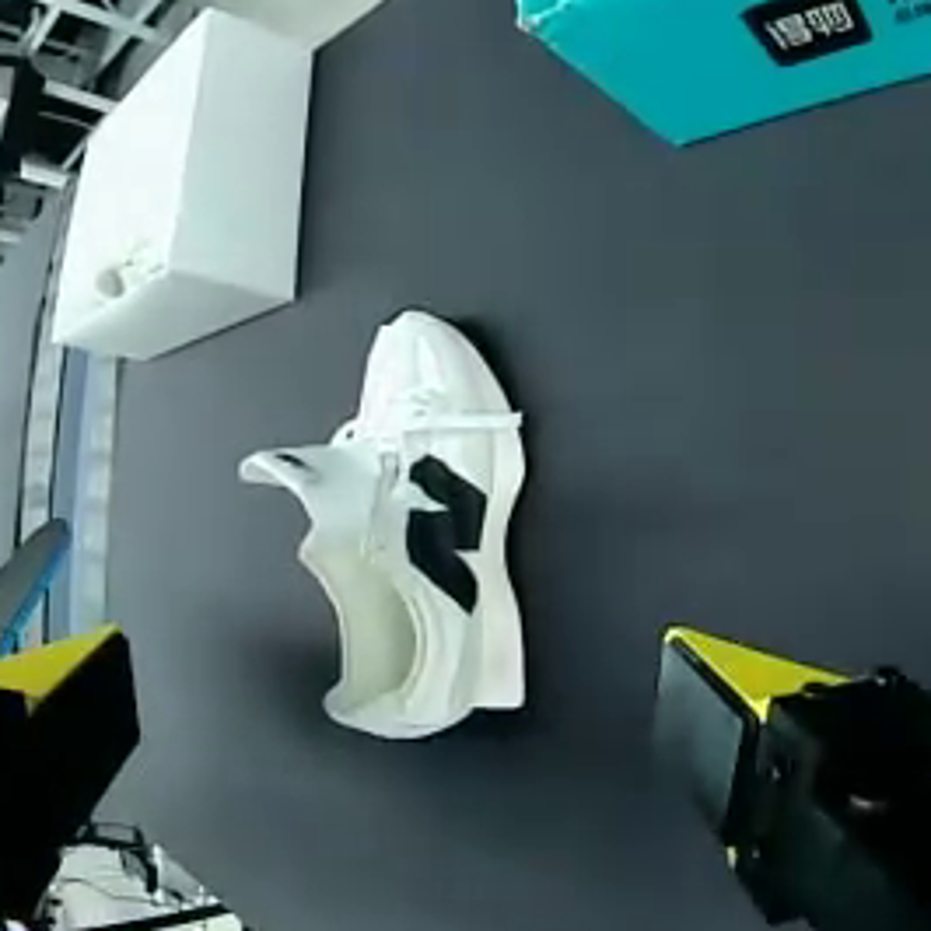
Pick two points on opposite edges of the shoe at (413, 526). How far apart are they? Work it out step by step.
Physical span ~ 14.6 cm
Edges: (304, 566), (518, 489)
Span in pixels = sqrt((518 - 304)**2 + (566 - 489)**2) = 227 px
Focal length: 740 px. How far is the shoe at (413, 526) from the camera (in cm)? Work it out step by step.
Distance from the camera = focal length * physical span / span in pixels = 740 * 14.6 / 227 = 47.6 cm
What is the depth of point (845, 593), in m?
0.311
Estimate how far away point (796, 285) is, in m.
0.358
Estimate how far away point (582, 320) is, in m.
0.464
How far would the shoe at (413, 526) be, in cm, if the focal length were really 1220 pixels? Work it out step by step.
Distance from the camera = focal length * physical span / span in pixels = 1220 * 14.6 / 227 = 78.5 cm
